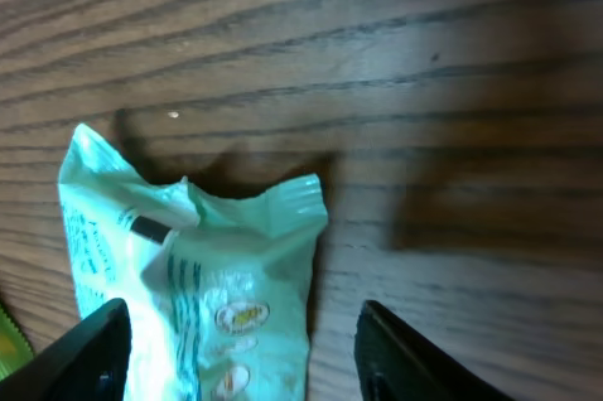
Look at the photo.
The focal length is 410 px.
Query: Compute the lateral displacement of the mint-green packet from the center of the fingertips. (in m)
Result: 0.009 to the left
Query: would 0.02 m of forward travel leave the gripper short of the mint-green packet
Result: No.
